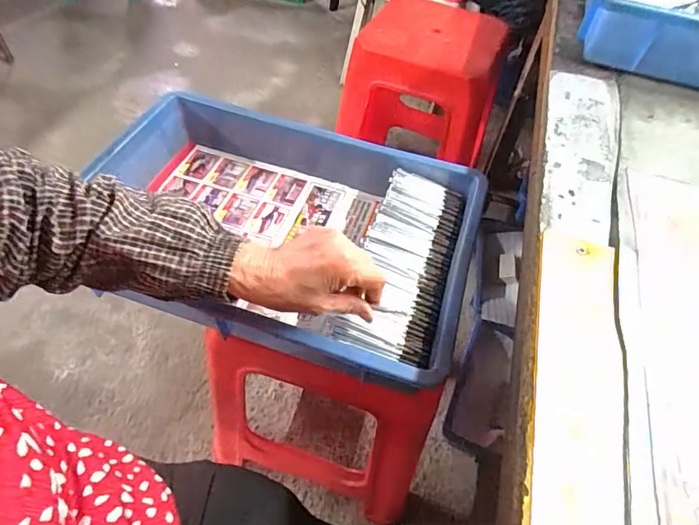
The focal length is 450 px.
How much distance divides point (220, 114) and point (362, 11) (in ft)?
3.316

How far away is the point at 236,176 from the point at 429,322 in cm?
33.9

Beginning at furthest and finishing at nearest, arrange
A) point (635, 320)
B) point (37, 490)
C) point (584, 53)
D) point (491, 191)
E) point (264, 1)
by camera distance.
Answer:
point (264, 1) > point (491, 191) > point (584, 53) > point (635, 320) > point (37, 490)

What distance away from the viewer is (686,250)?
361 millimetres

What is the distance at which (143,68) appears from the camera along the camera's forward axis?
5.277ft

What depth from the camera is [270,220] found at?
571 mm

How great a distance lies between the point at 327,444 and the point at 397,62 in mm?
761

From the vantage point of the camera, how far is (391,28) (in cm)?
91.8

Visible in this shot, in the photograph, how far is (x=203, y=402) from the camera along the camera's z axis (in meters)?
0.916

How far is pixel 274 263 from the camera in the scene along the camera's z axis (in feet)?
1.152

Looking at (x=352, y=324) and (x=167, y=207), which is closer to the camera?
(x=167, y=207)

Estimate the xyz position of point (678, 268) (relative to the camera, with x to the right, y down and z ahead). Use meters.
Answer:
(0.259, 0.004, 0.351)

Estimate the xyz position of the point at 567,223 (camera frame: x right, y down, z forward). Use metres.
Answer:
(0.186, -0.034, 0.381)

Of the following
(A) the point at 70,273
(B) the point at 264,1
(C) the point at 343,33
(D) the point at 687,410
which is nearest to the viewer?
(D) the point at 687,410

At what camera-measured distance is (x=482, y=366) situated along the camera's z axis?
3.160 feet

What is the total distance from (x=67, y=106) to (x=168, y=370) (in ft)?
3.794

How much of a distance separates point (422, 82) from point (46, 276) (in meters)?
0.746

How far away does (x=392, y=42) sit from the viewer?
91.7 cm

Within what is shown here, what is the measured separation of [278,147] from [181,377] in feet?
1.898

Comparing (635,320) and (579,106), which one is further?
(579,106)

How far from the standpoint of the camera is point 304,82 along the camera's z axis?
1.634 m

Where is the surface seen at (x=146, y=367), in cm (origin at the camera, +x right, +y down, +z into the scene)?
(-43.2, 22.3, 95.1)

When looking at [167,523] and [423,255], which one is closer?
[167,523]
